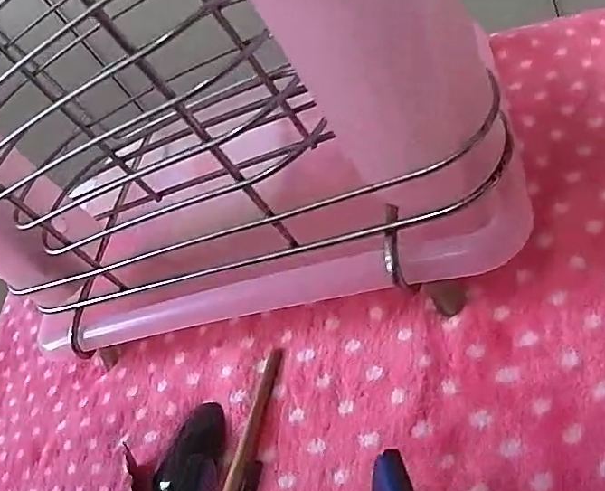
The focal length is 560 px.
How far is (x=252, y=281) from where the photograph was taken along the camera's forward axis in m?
0.225

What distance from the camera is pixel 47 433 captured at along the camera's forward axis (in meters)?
0.286

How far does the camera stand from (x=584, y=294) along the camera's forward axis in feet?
0.614

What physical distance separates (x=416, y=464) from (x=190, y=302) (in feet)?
0.388

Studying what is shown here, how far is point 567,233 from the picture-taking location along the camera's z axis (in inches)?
8.12

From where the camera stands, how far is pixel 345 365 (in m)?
0.221

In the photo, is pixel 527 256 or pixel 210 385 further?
pixel 210 385

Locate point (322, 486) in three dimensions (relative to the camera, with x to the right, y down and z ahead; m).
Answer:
(0.008, 0.087, 0.189)

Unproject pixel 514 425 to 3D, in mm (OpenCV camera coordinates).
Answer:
(71, 58, 169)

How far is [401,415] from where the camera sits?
19.3 centimetres

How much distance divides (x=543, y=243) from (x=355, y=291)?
79 mm

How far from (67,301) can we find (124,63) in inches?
6.77

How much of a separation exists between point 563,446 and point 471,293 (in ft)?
0.245

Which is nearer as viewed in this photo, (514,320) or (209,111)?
(514,320)

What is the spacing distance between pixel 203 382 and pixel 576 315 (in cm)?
16.7

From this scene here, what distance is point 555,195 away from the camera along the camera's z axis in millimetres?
220

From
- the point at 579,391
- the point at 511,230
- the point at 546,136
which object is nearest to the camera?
the point at 579,391

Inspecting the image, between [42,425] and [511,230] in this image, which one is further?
[42,425]

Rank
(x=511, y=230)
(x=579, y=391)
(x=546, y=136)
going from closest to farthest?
1. (x=579, y=391)
2. (x=511, y=230)
3. (x=546, y=136)

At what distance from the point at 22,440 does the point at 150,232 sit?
15.3cm

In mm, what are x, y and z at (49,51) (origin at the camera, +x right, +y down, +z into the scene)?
(-474, -385, 943)

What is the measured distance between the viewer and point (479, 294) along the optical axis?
0.211m

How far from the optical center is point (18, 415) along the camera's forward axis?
31.1 centimetres
